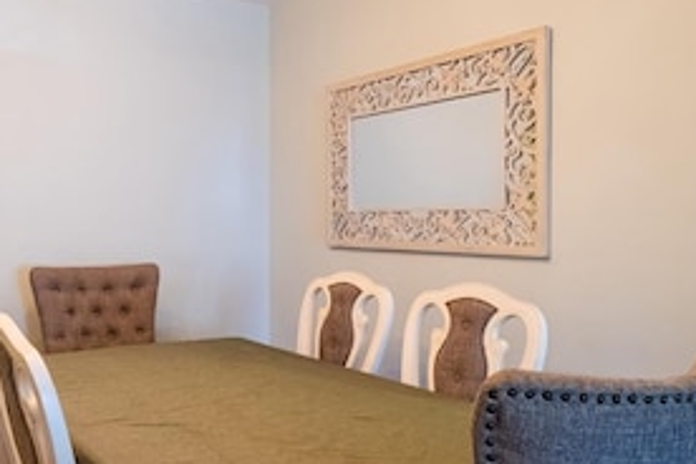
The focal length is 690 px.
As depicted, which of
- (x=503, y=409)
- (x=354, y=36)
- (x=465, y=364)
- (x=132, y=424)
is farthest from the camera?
(x=354, y=36)

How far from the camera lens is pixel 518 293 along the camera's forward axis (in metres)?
2.43

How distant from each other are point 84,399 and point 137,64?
6.61ft

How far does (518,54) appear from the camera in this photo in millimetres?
2427

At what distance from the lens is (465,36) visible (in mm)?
2638

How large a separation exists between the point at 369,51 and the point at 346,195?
624mm

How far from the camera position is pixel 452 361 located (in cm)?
211

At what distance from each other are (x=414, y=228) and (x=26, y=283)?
1.70 meters

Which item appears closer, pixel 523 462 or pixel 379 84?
pixel 523 462

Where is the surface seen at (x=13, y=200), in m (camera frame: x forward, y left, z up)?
(2.86, 1.47, 0.14)

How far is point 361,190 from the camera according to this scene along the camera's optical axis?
10.1 feet

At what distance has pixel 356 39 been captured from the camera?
3.14 m

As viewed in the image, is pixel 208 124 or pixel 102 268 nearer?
pixel 102 268

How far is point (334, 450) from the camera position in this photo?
1340mm

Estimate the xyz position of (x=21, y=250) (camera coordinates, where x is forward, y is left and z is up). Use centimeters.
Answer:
(288, 146, -9)

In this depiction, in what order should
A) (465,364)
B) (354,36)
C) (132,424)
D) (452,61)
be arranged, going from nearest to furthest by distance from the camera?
1. (132,424)
2. (465,364)
3. (452,61)
4. (354,36)

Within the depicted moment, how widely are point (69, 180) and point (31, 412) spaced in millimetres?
2195

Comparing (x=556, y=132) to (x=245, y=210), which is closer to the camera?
(x=556, y=132)

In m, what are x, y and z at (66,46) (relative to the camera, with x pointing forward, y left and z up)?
(3.03, 1.28, 0.83)

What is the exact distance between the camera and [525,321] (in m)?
1.95

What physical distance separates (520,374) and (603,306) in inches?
61.8

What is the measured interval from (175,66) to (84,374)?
1870 mm

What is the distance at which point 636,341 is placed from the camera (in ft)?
6.94
